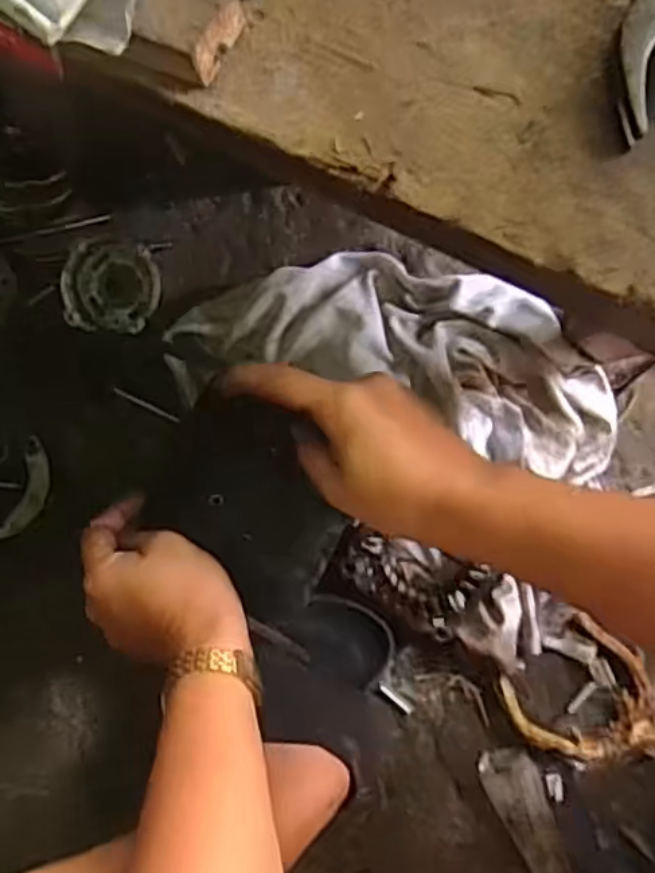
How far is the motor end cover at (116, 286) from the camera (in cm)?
69.9
